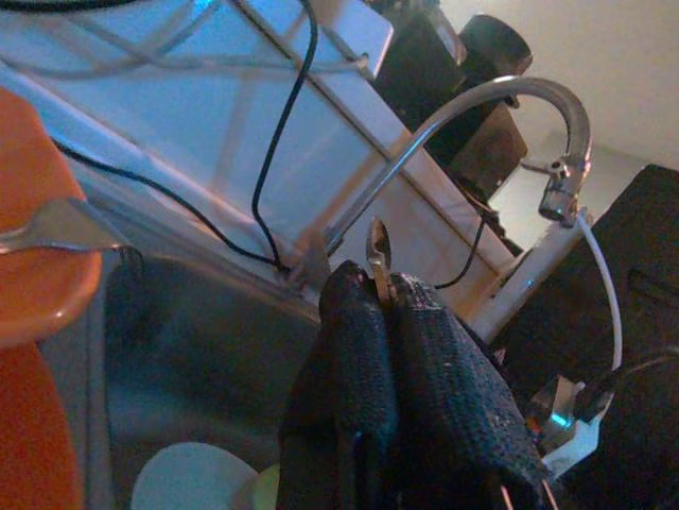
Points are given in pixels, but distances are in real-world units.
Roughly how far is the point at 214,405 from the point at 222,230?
0.632 ft

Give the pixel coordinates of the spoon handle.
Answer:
(378, 249)

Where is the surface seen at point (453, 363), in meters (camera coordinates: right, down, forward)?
(0.016, 0.015, 0.062)

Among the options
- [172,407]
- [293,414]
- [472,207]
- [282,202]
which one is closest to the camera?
[293,414]

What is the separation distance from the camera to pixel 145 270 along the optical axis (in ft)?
1.13

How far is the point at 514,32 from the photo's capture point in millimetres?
673

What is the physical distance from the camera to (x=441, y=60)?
0.59m

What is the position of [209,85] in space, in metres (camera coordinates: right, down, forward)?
(-0.130, -0.168, 0.414)

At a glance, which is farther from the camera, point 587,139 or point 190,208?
point 190,208

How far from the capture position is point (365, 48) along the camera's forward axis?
41.0 cm

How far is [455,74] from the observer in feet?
1.99

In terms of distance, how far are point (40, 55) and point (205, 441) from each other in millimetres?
380

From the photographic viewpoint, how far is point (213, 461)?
383mm

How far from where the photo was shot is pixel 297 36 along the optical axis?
0.40m

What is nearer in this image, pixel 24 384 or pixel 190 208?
pixel 24 384

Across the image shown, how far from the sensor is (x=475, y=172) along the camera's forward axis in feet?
2.14

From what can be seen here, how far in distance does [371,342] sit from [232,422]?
467 mm

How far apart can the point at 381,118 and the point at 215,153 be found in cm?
18.8
